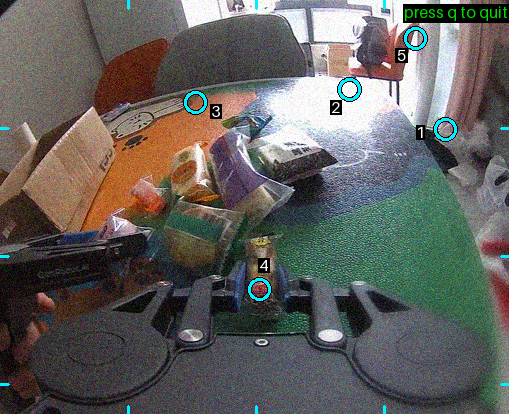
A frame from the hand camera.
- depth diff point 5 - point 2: 706 mm.
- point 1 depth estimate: 1258 mm.
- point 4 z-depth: 118 mm.
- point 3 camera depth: 431 mm.
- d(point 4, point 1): 1853 mm.
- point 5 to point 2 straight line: 1560 mm.
